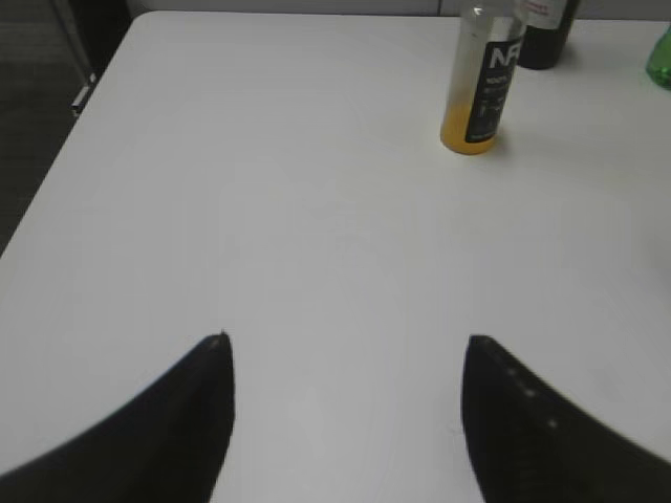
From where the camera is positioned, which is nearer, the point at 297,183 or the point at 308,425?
the point at 308,425

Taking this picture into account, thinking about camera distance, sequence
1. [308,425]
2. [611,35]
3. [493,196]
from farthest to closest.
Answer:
[611,35]
[493,196]
[308,425]

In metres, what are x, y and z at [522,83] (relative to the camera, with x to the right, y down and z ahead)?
(0.196, -0.164, 0.553)

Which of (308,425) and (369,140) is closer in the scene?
(308,425)

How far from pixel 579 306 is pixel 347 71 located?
13.90 inches

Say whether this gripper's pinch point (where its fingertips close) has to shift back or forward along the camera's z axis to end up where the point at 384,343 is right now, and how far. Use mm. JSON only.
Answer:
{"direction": "forward", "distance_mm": 234}

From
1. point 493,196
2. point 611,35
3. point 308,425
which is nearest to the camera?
point 308,425

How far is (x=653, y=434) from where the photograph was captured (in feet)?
1.01

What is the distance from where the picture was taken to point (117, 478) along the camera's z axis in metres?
0.07

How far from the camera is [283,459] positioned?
1.012 feet

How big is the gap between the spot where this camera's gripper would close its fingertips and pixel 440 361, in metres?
0.24

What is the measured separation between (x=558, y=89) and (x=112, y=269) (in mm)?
466

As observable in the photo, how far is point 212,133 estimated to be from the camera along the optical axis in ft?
1.68

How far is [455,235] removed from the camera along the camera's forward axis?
0.41 meters

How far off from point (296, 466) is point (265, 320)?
10.3cm

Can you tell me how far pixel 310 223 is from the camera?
42.8 cm

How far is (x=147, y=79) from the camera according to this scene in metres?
0.58

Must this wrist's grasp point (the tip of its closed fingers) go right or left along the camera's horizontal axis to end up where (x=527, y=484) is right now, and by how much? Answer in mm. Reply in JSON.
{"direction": "right", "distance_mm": 28}

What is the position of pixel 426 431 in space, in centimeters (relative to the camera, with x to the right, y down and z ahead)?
(5.3, 11.8, 31.3)

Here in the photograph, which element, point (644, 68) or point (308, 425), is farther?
point (644, 68)

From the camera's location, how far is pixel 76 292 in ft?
1.28

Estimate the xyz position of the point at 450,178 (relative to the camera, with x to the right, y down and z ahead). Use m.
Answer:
(0.100, -0.052, 0.459)

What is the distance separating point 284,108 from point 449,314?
0.944ft

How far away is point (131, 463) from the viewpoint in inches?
2.74

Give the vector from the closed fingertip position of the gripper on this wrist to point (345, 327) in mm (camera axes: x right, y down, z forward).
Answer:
(3, 32, 243)

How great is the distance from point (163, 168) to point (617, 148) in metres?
0.42

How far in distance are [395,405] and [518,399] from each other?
0.25 meters
